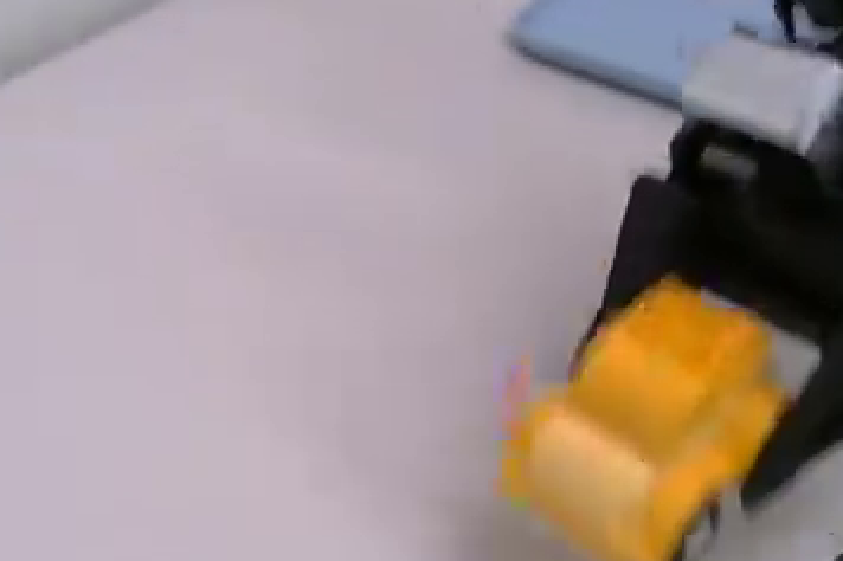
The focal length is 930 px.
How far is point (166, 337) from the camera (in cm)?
36.8
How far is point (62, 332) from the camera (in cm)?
36.3
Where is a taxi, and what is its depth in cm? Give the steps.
Position in the image: (650, 413)
Edge pixels: (557, 530), (739, 309)
Size in pixels = sqrt((739 - 557)^2 + (530 - 309)^2) = 286 px
True size ≈ 8.4 cm
Depth = focal length * true size / size in pixels = 930 * 8.4 / 286 = 27.3 cm
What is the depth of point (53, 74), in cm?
51.8
